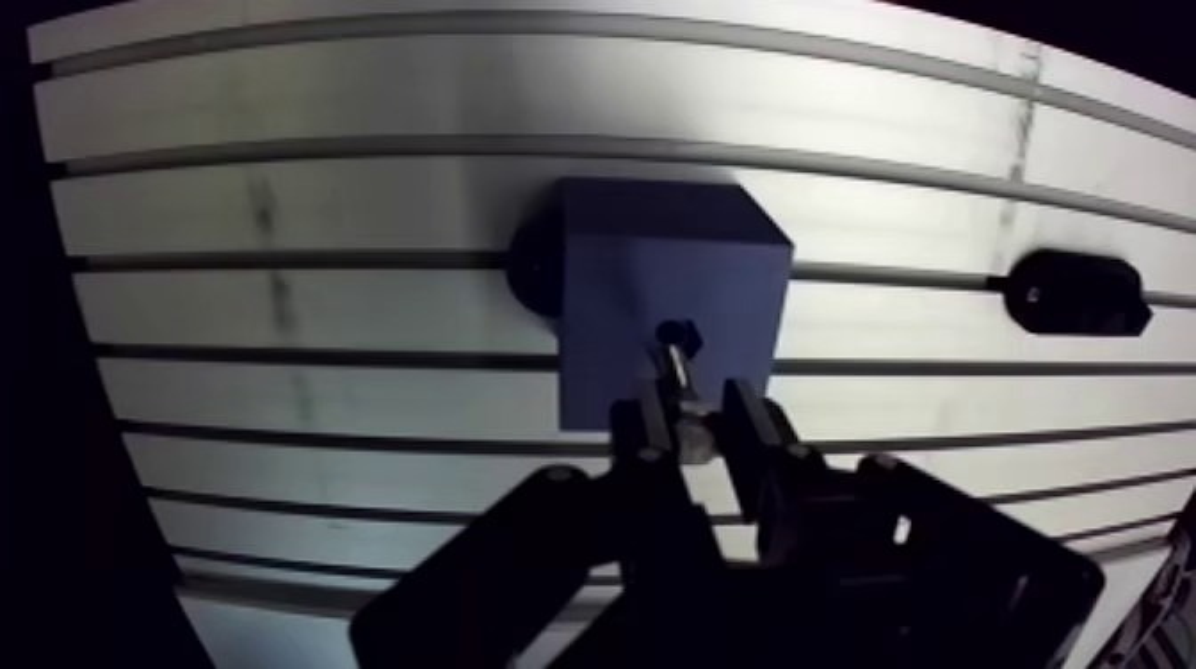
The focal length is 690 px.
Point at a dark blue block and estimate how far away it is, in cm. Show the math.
Pixel: (678, 251)
Opposite edges: (563, 304), (782, 304)
Apparent size = 782 - 563 = 219 px
Actual size: about 7.3 cm
Depth = focal length * actual size / apparent size = 690 * 7.3 / 219 = 23.0 cm
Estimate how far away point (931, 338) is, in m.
0.312
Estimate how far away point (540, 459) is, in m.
0.342
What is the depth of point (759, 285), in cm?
21.9
